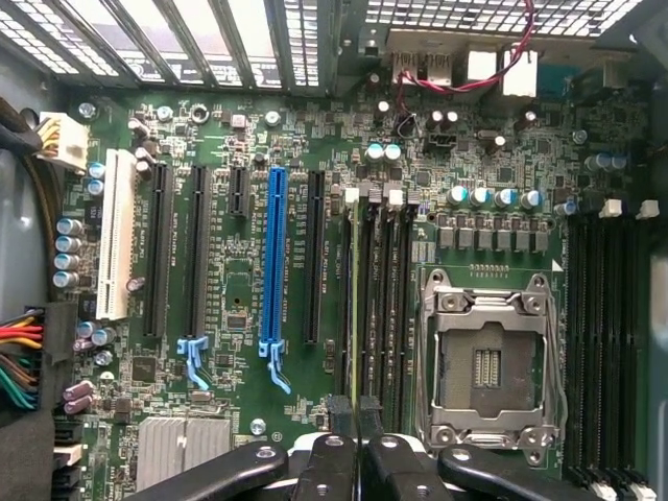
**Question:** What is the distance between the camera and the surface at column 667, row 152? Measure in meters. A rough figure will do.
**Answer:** 0.22 m

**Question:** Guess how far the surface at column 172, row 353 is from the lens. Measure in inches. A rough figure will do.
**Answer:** 9 in

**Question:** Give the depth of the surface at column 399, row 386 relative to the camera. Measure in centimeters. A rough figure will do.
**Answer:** 22 cm

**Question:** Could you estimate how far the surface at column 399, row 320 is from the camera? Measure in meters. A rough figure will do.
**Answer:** 0.22 m

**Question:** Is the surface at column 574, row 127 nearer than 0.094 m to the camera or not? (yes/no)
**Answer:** no

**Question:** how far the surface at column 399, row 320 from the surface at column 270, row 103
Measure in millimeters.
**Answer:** 140 mm

